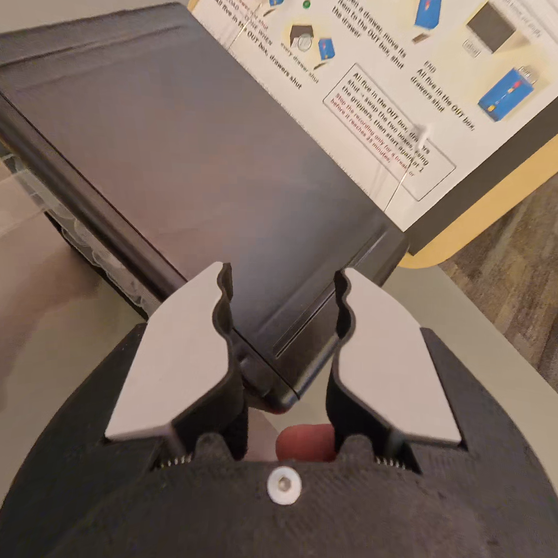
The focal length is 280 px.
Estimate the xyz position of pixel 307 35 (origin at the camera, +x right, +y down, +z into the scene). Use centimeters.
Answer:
(2.5, -21.2, 25.8)

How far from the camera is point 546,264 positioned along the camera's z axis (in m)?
1.844

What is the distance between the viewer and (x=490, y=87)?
0.766 ft

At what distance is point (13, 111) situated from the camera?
15.3 cm

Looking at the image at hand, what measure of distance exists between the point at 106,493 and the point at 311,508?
0.121ft

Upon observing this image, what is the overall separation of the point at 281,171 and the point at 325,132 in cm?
10.0

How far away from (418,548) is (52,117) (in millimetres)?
224

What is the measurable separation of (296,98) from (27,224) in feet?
1.075

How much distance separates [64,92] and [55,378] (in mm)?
265

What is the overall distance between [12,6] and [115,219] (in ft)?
1.759

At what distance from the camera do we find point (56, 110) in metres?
0.160

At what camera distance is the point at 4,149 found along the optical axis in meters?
0.198

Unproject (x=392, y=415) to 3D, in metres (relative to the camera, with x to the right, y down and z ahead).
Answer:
(0.026, 0.031, 0.063)

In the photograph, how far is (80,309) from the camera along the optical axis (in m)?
0.320

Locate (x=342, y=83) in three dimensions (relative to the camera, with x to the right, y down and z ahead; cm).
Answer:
(5.7, -17.2, 25.8)

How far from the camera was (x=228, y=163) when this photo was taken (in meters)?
0.186

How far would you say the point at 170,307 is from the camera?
0.097 metres

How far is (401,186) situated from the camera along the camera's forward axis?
26.1 centimetres
